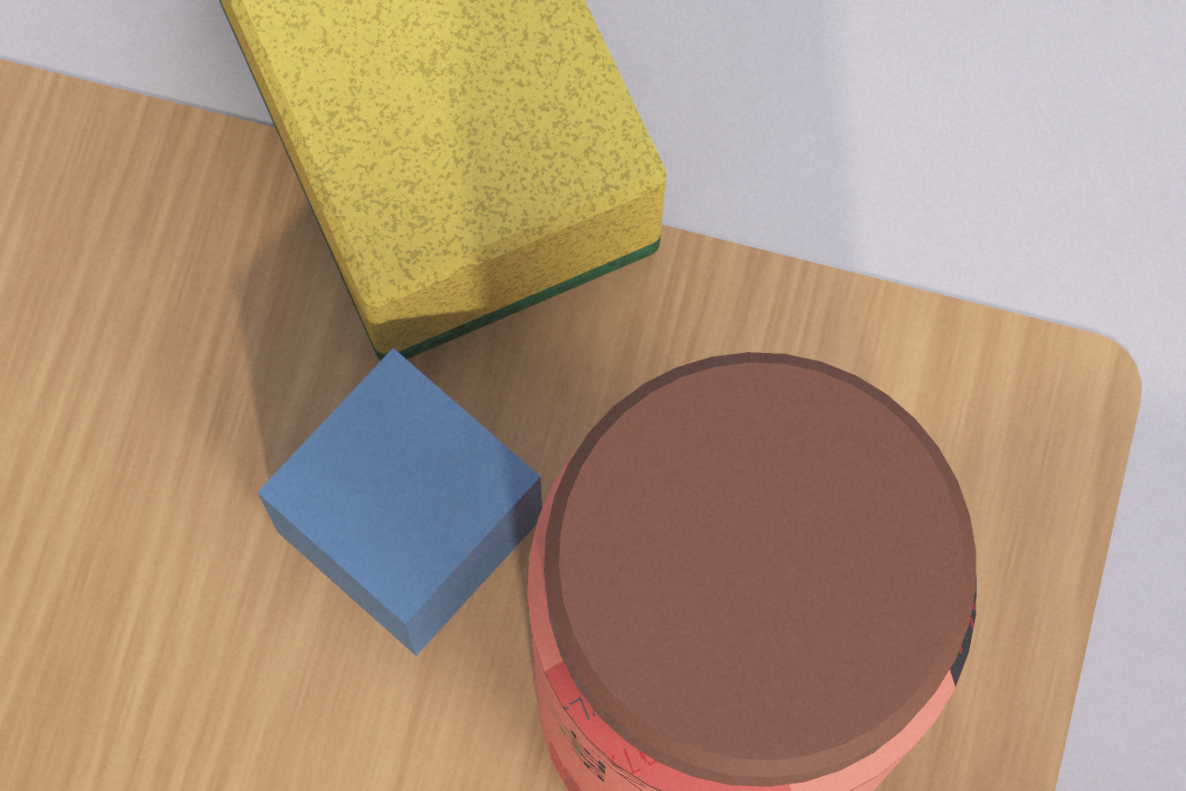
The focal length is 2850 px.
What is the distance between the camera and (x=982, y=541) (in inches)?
19.86

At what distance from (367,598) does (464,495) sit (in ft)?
0.084

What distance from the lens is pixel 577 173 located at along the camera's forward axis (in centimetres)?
47.8

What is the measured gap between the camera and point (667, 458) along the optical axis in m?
0.382

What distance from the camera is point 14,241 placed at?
0.517m

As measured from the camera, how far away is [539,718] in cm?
48.5

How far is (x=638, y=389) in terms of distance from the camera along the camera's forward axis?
386 millimetres

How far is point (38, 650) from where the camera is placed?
0.499 metres

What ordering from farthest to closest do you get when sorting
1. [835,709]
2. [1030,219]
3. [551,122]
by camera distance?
[1030,219], [551,122], [835,709]

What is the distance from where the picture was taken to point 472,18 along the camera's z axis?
19.10 inches

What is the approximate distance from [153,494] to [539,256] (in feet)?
0.271

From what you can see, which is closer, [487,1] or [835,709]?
[835,709]

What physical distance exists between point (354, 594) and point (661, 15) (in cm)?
12.4

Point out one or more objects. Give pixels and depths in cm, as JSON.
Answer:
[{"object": "jar", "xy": [749, 584], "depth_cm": 37.8}]

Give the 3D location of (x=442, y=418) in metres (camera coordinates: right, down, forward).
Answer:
(-0.025, 0.004, 0.475)

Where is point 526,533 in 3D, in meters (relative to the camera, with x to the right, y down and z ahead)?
(-0.012, 0.024, 0.503)

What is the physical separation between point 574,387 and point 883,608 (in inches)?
5.65

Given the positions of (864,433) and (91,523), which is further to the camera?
(91,523)
